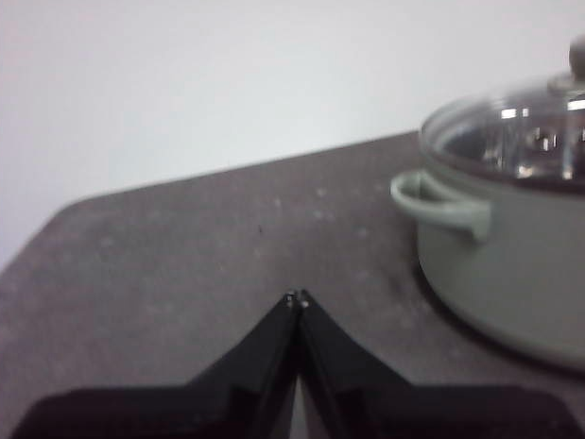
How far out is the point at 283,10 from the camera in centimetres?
70.0

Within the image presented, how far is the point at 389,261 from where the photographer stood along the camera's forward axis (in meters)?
0.43

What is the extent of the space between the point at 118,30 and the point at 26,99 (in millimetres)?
193

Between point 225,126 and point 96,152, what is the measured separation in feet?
0.76

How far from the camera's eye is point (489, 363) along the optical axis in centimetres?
29.7

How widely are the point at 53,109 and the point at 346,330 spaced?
25.28 inches

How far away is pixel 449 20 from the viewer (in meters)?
0.73

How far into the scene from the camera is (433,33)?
741mm

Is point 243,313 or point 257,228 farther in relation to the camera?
point 257,228

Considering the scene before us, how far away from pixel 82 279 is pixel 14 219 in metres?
0.40

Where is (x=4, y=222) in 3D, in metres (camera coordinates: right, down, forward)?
(-0.530, 0.005, 0.799)

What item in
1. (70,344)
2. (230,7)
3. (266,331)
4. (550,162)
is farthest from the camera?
(230,7)

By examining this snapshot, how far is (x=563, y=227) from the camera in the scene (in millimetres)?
221

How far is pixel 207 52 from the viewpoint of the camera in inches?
28.21

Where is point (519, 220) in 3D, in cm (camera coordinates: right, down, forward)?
(12.5, 0.1, 23.6)

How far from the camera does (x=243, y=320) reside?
38.9 centimetres

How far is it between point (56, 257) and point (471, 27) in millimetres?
751

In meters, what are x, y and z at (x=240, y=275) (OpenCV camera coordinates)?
(-0.055, 0.060, 0.458)

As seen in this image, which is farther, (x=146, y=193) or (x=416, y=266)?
(x=146, y=193)

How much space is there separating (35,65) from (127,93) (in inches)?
5.56

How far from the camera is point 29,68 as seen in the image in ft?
2.27

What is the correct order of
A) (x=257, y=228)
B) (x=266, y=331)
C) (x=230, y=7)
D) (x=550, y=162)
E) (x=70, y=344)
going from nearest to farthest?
(x=266, y=331)
(x=550, y=162)
(x=70, y=344)
(x=257, y=228)
(x=230, y=7)

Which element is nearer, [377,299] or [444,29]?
[377,299]
